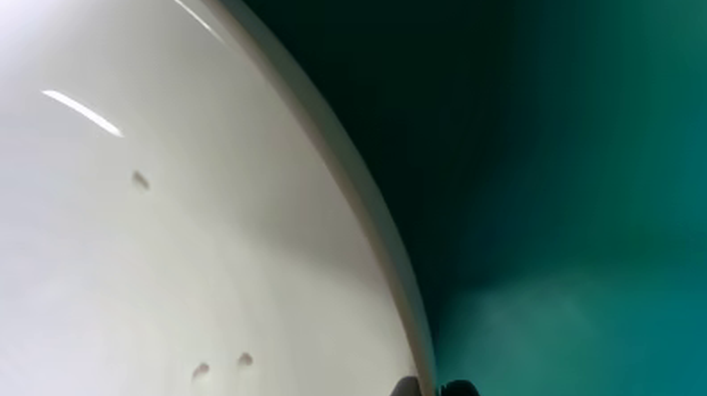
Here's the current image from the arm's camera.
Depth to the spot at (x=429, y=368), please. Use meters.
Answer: 0.110
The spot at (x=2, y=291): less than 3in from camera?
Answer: No
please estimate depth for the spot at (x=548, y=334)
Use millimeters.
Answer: 114
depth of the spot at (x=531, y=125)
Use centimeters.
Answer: 10.0
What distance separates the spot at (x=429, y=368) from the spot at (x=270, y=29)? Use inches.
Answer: 2.7
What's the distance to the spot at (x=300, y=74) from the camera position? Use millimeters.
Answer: 109
